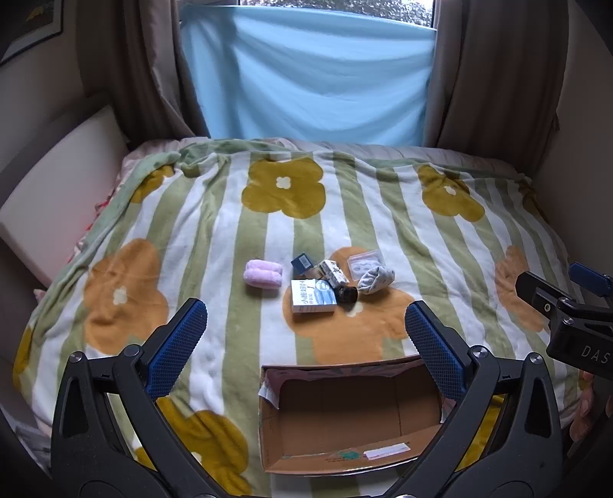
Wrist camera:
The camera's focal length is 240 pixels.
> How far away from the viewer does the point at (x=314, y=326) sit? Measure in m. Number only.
0.43
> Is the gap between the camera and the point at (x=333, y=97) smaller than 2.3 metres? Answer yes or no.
Yes
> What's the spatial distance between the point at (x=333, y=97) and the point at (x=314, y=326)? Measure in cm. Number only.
92
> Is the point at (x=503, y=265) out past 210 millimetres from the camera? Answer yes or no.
Yes
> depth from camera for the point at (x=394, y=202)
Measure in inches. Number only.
26
